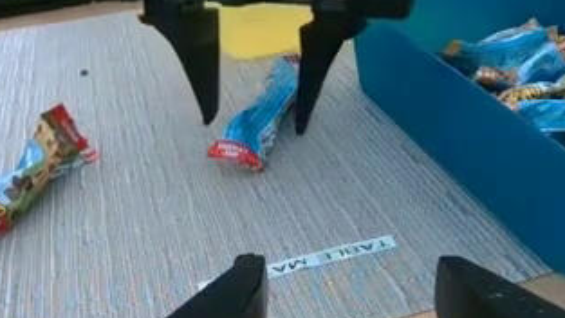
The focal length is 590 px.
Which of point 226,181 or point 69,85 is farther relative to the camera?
point 69,85

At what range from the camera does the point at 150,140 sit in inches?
15.74

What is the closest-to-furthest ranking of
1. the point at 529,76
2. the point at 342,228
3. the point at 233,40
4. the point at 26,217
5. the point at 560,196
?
the point at 560,196, the point at 342,228, the point at 26,217, the point at 529,76, the point at 233,40

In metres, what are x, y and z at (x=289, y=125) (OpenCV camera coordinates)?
(0.005, -0.022, 0.400)

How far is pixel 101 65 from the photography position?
1.689 ft

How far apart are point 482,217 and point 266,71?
0.235 meters

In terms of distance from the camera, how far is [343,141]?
1.241 feet

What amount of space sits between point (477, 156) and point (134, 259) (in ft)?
0.602

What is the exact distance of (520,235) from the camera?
284mm

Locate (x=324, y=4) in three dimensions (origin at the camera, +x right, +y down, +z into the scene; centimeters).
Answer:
(2.2, -8.2, 31.7)

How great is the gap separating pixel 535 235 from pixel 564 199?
33mm

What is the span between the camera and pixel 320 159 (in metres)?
0.361

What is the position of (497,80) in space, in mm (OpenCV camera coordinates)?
(145, -53, 393)

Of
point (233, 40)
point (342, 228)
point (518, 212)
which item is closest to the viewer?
point (518, 212)

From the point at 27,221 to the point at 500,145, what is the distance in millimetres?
257

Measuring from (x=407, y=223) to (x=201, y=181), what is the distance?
12.5 cm

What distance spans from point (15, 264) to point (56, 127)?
3.69 inches

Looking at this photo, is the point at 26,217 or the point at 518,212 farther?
the point at 26,217

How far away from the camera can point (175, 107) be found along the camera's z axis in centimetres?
43.6

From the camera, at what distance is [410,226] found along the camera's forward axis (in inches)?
11.85

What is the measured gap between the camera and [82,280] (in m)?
0.286

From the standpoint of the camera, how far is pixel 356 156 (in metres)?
0.362
